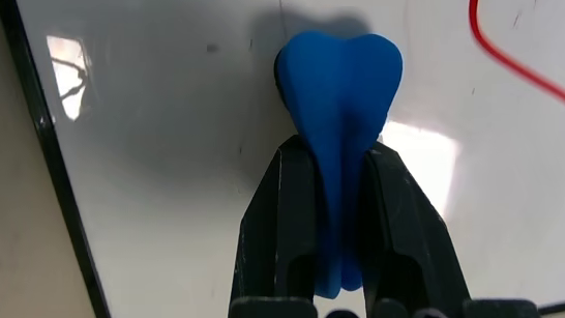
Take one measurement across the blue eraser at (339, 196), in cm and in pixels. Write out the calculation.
Physical size ≈ 6.8 cm
Edge pixels: (339, 37), (339, 290)
Apparent size = 290 − 37 = 253 px
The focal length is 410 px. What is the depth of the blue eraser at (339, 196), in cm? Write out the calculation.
Distance = focal length × physical size ÷ apparent size = 410 × 6.8 ÷ 253 = 11.0 cm
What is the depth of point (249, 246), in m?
0.080
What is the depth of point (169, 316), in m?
0.138
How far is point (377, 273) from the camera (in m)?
0.085
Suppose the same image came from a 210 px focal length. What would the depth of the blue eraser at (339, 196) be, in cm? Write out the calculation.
Distance = focal length × physical size ÷ apparent size = 210 × 6.8 ÷ 253 = 5.6 cm
